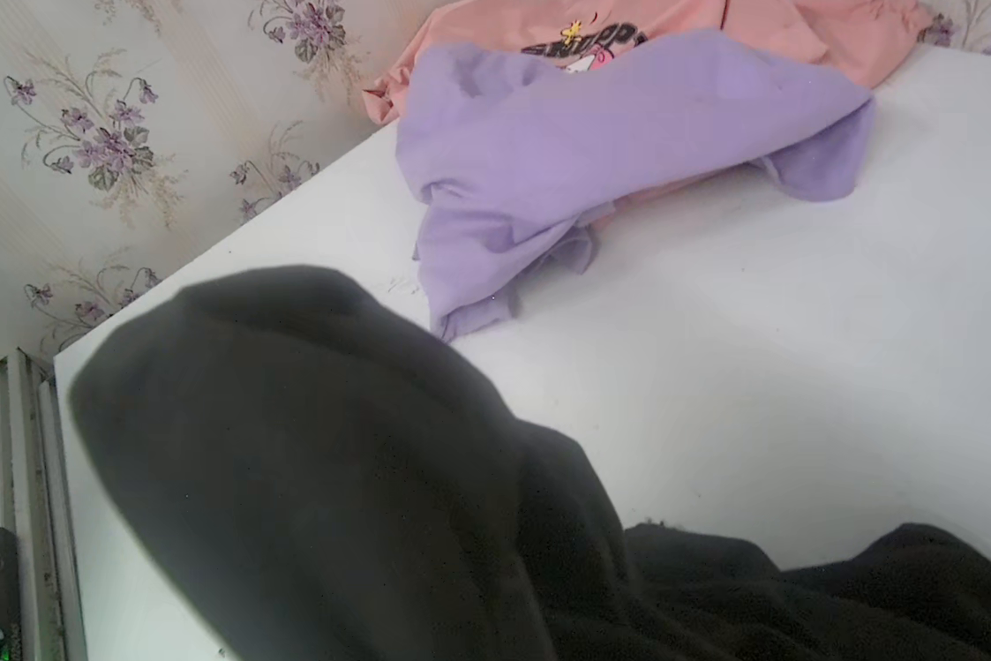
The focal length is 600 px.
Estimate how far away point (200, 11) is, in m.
0.571
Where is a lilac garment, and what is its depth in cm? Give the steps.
Location: (526, 142)
Edges: (423, 200), (799, 62)
Apparent size = sqrt((799 - 423)^2 + (200 - 62)^2) = 401 px
True size ≈ 26.1 cm
Distance from the camera = focal length * true size / apparent size = 600 * 26.1 / 401 = 39.1 cm
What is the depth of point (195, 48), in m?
0.580
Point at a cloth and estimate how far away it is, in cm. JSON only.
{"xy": [856, 28], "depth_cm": 46.6}
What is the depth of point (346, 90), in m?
0.685
